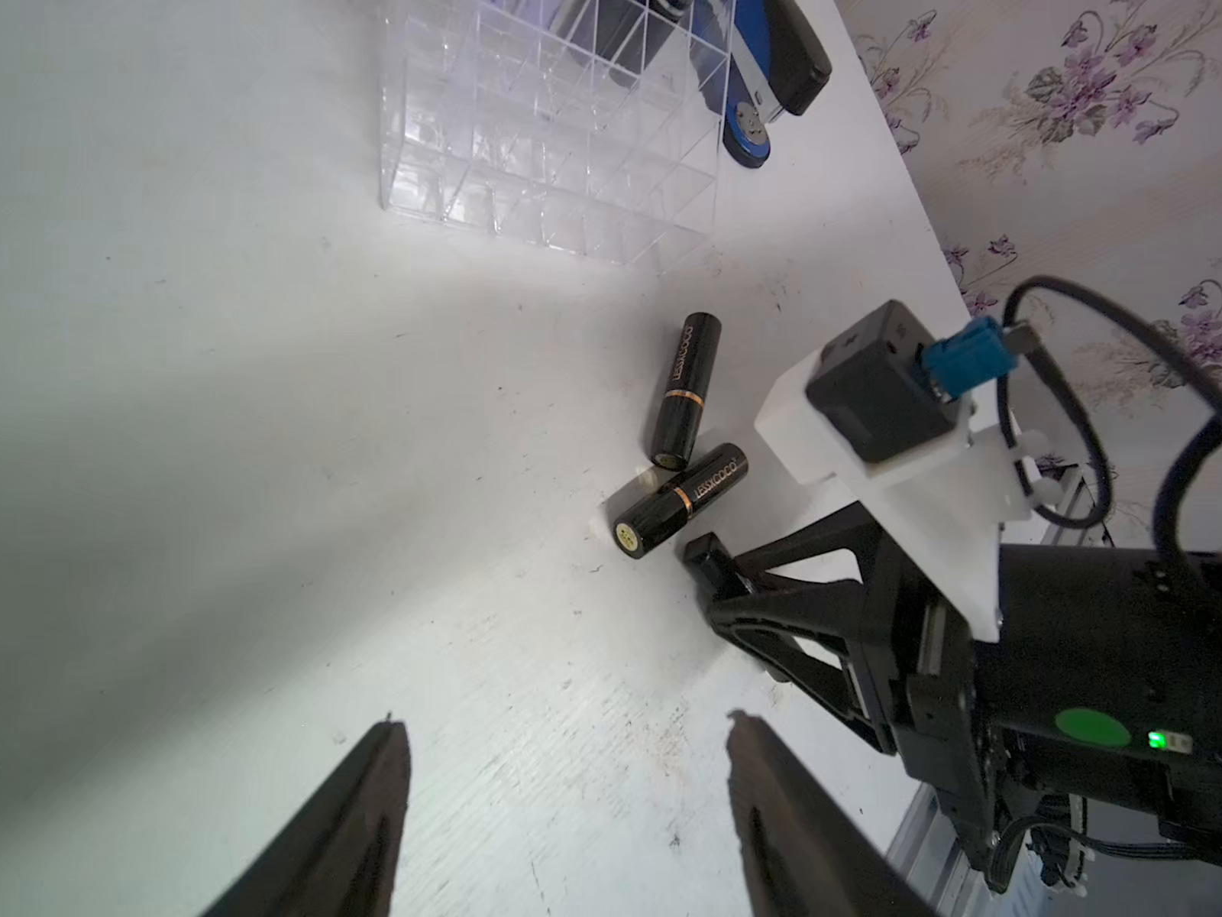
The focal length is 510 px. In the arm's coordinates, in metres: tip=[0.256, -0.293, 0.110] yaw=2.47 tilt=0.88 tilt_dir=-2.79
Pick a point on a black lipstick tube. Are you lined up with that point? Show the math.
Black lipstick tube: at (691, 371)
Where the gripper would land if lowered straight down: (418, 673)
Gap right in the picture ≈ 0.118 m
Gap up in the picture ≈ 0.123 m
Picture right, in the arm's axes = (cos(yaw), sin(yaw)) = (cos(2.47), sin(2.47)) = (-0.783, 0.622)
Picture up, in the arm's axes = (-sin(yaw), cos(yaw)) = (-0.622, -0.783)
Move = gap right * picture right + gap up * picture up = 0.118 * (-0.783, 0.622) + 0.123 * (-0.622, -0.783) = (-0.169, -0.023) m
New position = tip + move = (0.256, -0.293) + (-0.169, -0.023) = (0.087, -0.316) m
Length of the move = sqrt((-0.169)^2 + (-0.023)^2) = 0.171 m
Lined up (within 0.02 m)? 0.171 >= 0.02, so no
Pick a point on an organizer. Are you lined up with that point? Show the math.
Organizer: at (554, 106)
Where the gripper would land if lowered straight down: (418, 673)
Gap right in the picture ≈ 0.049 m
Gap up in the picture ≈ 0.248 m
Picture right, in the arm's axes = (cos(yaw), sin(yaw)) = (cos(2.47), sin(2.47)) = (-0.783, 0.622)
Picture up, in the arm's axes = (-sin(yaw), cos(yaw)) = (-0.622, -0.783)
Move = gap right * picture right + gap up * picture up = 0.049 * (-0.783, 0.622) + 0.248 * (-0.622, -0.783) = (-0.193, -0.164) m
New position = tip + move = (0.256, -0.293) + (-0.193, -0.164) = (0.063, -0.457) m
Length of the move = sqrt((-0.193)^2 + (-0.164)^2) = 0.253 m
Lined up (within 0.02 m)? 0.253 >= 0.02, so no
